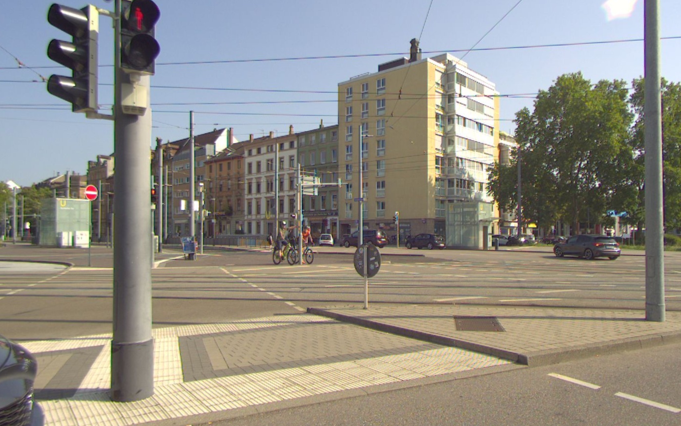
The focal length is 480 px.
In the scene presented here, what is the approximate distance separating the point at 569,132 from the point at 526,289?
153 feet

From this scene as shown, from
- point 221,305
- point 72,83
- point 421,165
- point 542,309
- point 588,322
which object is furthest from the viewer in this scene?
point 421,165

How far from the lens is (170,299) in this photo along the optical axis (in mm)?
10129

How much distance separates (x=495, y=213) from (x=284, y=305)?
70.9m

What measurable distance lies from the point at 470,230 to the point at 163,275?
111 feet

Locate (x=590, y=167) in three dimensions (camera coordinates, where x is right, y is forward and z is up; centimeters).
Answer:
(2838, 5459, 496)

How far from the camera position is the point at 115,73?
4.06 metres

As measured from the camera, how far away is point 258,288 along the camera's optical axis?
12.0 m

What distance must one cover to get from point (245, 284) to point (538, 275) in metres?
9.24

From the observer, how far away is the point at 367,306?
27.7 ft

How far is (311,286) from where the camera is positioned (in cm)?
1223

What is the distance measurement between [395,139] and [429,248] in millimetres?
31192

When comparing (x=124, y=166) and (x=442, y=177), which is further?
(x=442, y=177)

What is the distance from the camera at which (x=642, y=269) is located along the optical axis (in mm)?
7451

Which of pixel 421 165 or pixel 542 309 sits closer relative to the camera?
pixel 542 309

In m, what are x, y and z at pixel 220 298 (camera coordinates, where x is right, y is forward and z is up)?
(-2.52, 10.22, -1.73)

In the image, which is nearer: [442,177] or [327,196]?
[442,177]

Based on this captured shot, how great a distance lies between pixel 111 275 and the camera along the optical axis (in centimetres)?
405

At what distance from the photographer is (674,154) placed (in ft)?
171

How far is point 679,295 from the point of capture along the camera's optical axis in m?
10.5

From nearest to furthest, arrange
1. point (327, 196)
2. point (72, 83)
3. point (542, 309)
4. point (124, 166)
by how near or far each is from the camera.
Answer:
point (72, 83) → point (124, 166) → point (542, 309) → point (327, 196)

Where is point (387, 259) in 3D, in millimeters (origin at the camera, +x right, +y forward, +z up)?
(2329, 23894, -2219)

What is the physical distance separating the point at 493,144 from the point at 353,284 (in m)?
68.2
